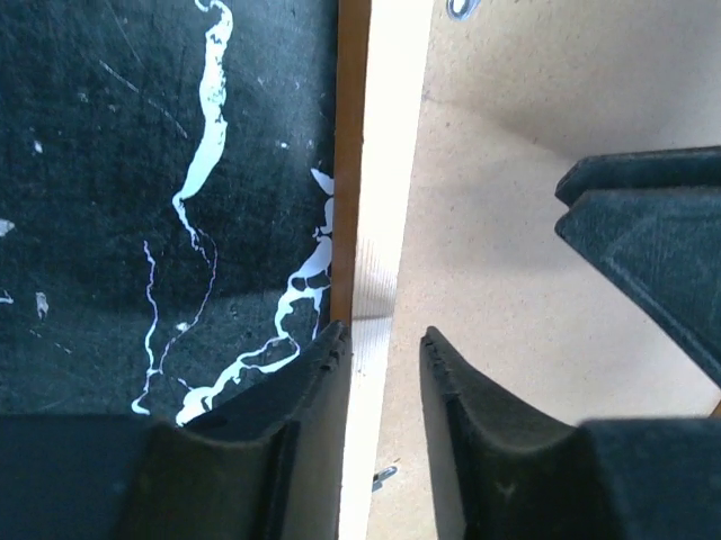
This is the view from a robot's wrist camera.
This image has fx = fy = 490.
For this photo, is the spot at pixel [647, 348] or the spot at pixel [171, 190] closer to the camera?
spot at pixel [171, 190]
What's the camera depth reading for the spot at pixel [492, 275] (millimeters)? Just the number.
180
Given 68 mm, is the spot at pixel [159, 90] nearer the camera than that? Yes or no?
no
